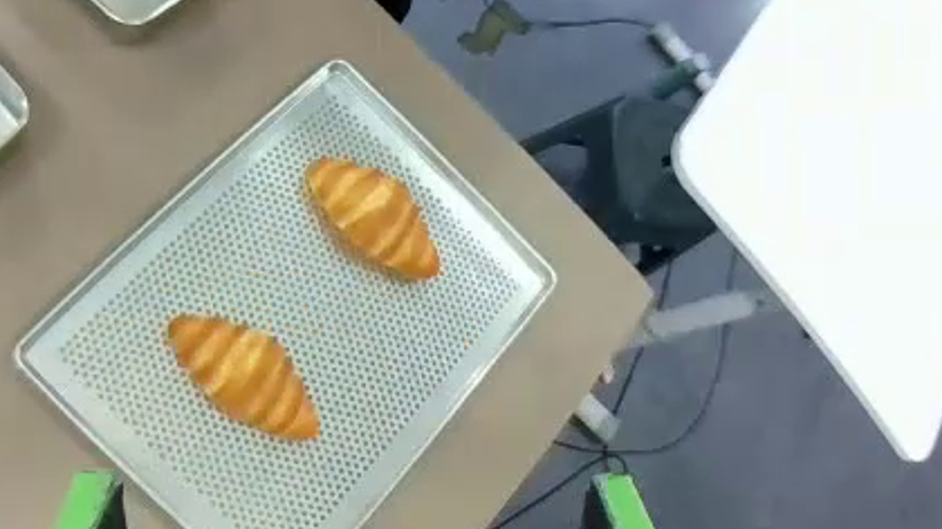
Would a ruler show the golden croissant-shaped bread at pixel (245, 373) as wider than 130 millimetres?
[A] No
[B] Yes
Answer: A
Give the depth of the golden croissant-shaped bread at pixel (245, 373) relative to the camera.
[A] 301 millimetres
[B] 1285 millimetres
[C] 622 millimetres
[D] 2656 millimetres
Answer: C
If you stretched a string from the golden croissant-shaped bread at pixel (245, 373) straight to the tray at pixel (389, 353), how long would it be?
[A] 145 millimetres
[B] 308 millimetres
Answer: A
How long would the golden croissant-shaped bread at pixel (245, 373) be if I held it up to a ruler?
[A] 137 millimetres
[B] 90 millimetres
Answer: A
Quick one: depth of the tray at pixel (389, 353)?
[A] 439 millimetres
[B] 710 millimetres
Answer: B
